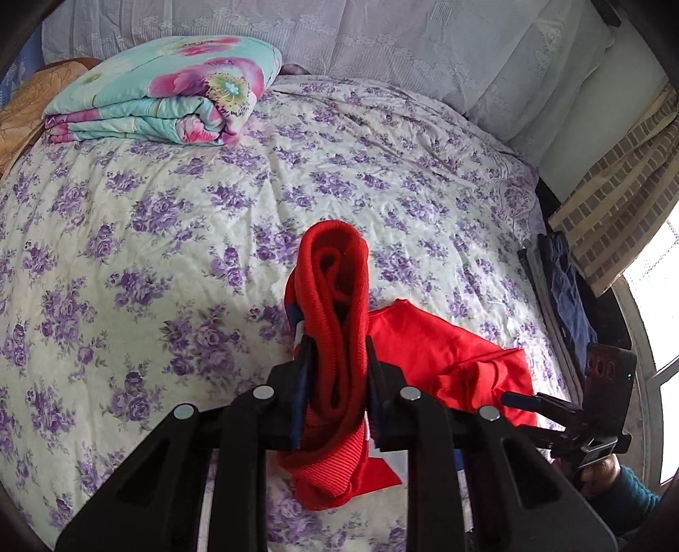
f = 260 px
> Checking: how far is the point at [524, 147] from my camera right now?
The point at [524, 147] sits 28.8 inches from the camera.
> I'm wondering how far the point at [545, 246] is from the point at [187, 415].
The 3D distance between the point at [187, 415] and the point at [545, 246] comes to 27.0 inches.
> Which is the more distant of the point at [545, 246] and the point at [256, 135]?
Ranking the point at [545, 246] and the point at [256, 135] by depth, the farther comes out as the point at [545, 246].
> Is the point at [432, 406] in front of the point at [386, 244], as seen from the camera?
Yes
> Need depth of the point at [399, 394] from the camera.
The distance from the camera to the point at [399, 394] comes out to 3.0 inches.
